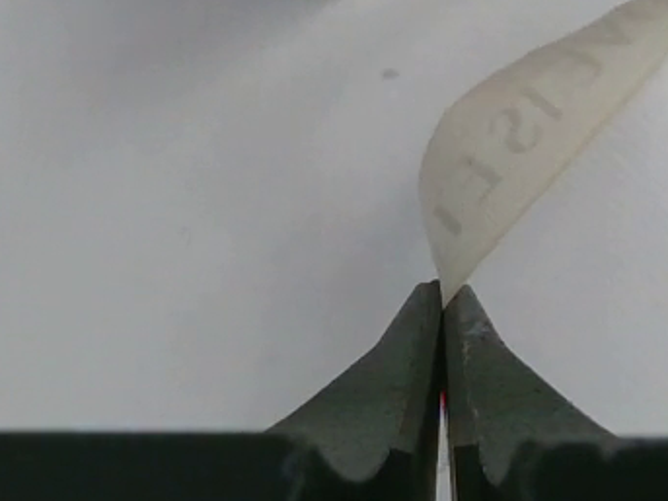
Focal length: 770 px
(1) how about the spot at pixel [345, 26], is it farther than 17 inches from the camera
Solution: no
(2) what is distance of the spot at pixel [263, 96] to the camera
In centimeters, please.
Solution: 31.2 centimeters
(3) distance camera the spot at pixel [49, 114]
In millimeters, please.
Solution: 352 millimeters
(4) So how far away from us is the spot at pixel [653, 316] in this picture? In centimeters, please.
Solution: 27.0 centimeters
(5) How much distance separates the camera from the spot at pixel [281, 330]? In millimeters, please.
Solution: 330 millimeters
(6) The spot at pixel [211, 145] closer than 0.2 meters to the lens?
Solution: no
